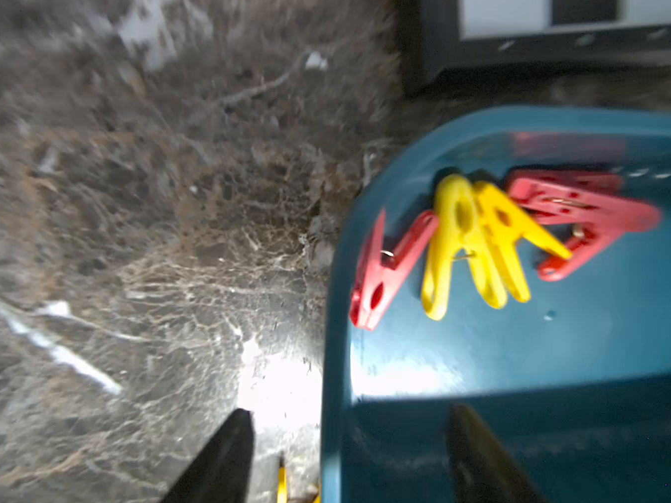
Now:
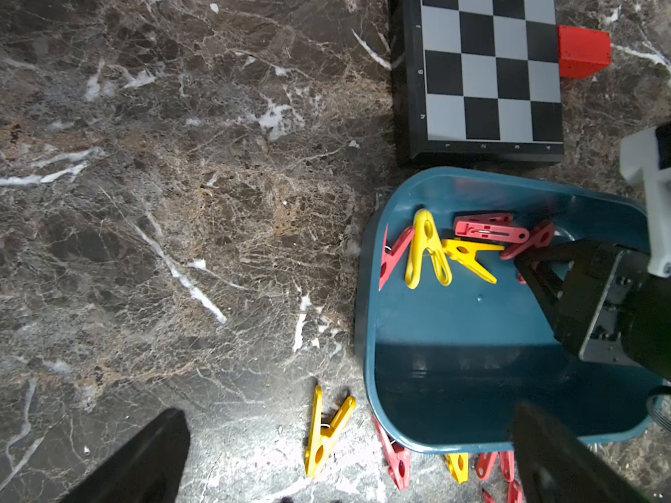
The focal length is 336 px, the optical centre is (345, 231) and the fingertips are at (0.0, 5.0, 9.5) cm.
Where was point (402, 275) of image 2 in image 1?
[415, 296]
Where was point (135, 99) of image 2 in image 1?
out of view
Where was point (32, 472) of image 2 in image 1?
out of view
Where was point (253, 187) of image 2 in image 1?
[129, 166]
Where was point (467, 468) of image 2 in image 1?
out of view
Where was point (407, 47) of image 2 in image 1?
out of view
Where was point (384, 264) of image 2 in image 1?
[378, 286]
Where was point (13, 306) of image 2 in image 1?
out of view
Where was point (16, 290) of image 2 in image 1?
out of view
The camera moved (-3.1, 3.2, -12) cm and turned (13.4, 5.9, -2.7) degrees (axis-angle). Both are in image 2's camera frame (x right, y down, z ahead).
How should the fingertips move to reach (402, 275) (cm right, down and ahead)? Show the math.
Match in image 1: (415, 296)
Lens distortion: small
Without the rotation = (415, 296) rotated by (-13.4, -5.9, 2.7) degrees = (378, 384)
Disparity in y = 384 - 275 = 109 px
Pixels from centre = 384 - 231 = 153 px
Depth = (focal length × move down - pixels from centre × move ahead) / disparity = (336 × 3.2 - 153 × (-12)) / 109 = (1075.2 - (-1836)) / 109 = 2911.2 / 109 = 26.7 cm
Right of the camera ≈ 4.5 cm
Down from the camera ≈ 3.3 cm
Offset = (right, down, depth) - fingertips = (4.5, 3.3, 26.7) - (0.0, 5.0, 9.5) = (4.5, -1.7, 17.2) cm
Between the fingers? no
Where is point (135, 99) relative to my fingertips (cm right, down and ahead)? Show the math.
Match in image 1: out of view, so can't triangulate
Depth ≈ 22.8 cm
Right of the camera ≈ -14.3 cm
Down from the camera ≈ -8.3 cm
Offset = (right, down, depth) - fingertips = (-14.3, -8.3, 22.8) - (0.0, 5.0, 9.5) = (-14.3, -13.3, 13.3) cm
Between the fingers? no
